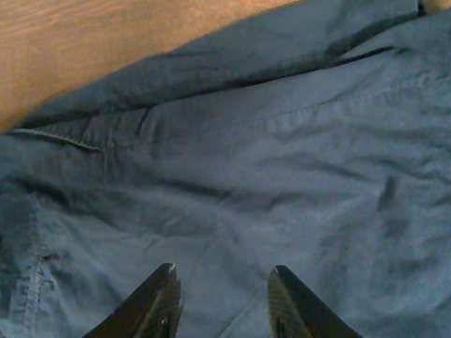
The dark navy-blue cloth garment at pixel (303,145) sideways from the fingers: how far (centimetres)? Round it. 6 right
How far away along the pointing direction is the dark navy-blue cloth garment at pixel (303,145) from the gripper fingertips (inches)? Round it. 6
